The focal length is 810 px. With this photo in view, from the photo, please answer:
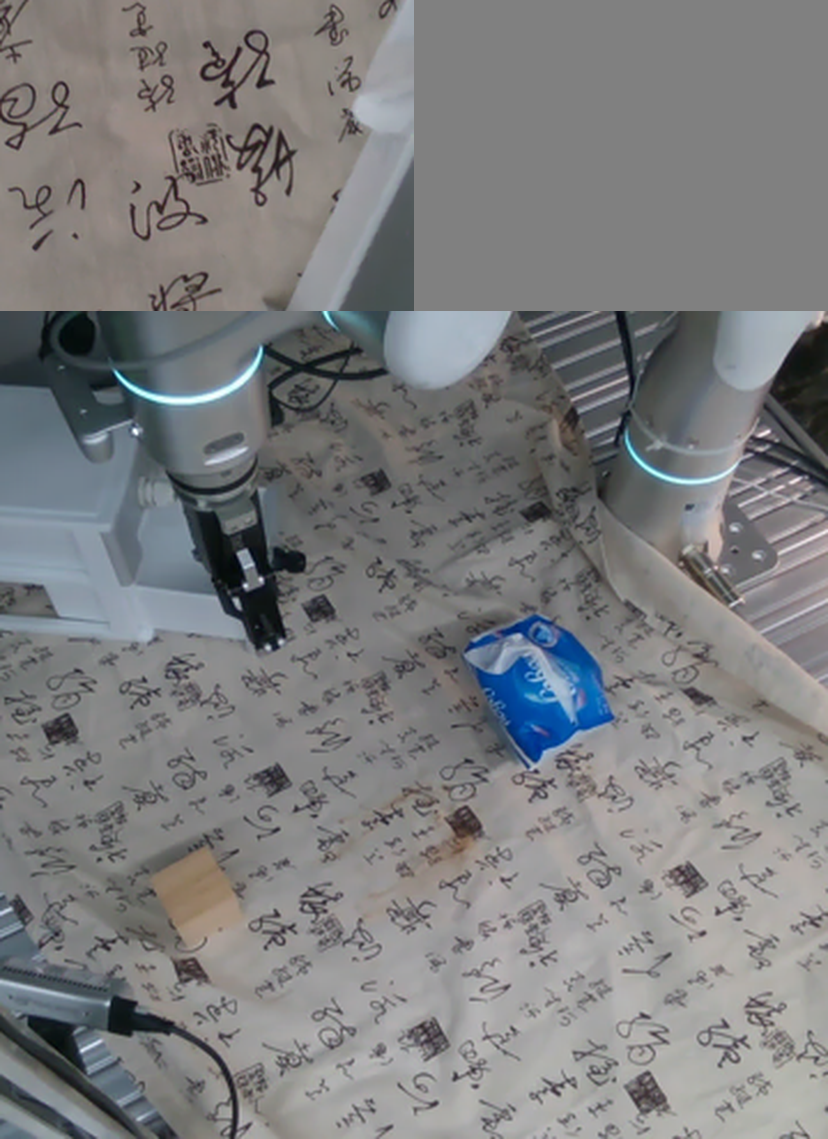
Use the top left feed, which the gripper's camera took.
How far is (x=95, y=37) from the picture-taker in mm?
420

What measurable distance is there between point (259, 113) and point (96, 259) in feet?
0.37

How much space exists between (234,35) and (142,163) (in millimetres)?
83

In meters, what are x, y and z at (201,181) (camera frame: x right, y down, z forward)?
(-0.003, 0.014, 0.425)

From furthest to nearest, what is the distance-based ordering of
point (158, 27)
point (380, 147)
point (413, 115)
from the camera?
point (158, 27) > point (380, 147) > point (413, 115)

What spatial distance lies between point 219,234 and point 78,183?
78mm

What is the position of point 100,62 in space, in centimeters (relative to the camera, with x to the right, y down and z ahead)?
(-5.5, -4.8, 42.0)

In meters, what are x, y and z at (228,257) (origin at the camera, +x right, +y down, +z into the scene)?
(0.011, 0.053, 0.426)

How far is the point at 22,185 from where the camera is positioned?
1.363 feet

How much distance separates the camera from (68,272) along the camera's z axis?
41.8 centimetres

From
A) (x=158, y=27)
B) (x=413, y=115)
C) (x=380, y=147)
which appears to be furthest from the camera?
(x=158, y=27)

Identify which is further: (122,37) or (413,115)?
(122,37)

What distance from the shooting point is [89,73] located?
1.376 ft

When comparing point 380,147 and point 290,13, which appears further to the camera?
point 290,13

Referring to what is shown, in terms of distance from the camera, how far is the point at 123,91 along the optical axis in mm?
421

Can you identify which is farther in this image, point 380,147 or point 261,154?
point 261,154

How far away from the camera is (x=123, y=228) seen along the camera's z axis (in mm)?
421

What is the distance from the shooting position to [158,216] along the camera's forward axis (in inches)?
16.63

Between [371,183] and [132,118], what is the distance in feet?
0.41

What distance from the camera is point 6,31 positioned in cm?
41.5

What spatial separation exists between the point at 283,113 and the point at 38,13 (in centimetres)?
13.7

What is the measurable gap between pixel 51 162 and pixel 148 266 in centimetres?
7.4

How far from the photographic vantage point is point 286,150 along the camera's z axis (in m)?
0.43
